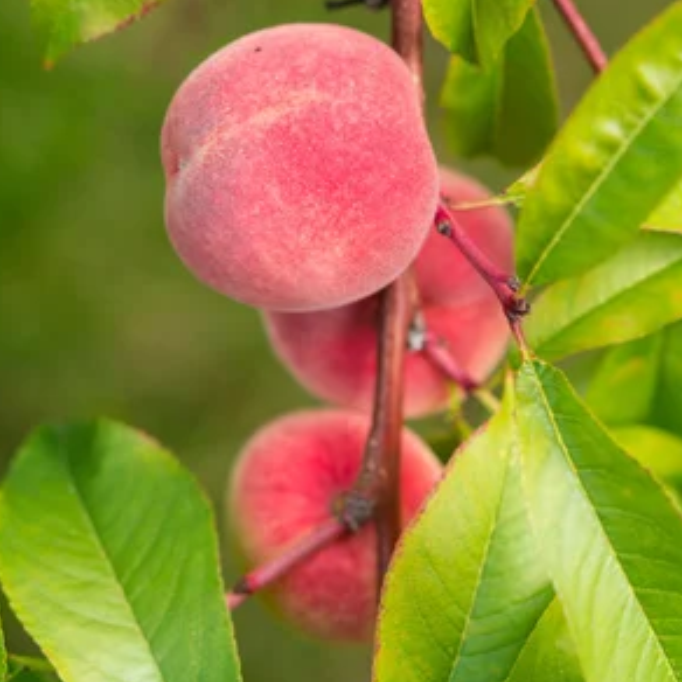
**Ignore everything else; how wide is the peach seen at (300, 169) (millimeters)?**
60 millimeters wide.

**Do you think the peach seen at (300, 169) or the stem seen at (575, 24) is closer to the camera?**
The peach is nearer.

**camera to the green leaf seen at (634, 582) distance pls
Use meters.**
It's roughly 0.439 meters from the lens.

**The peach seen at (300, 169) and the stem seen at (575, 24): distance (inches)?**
The distance is about 4.3 inches.

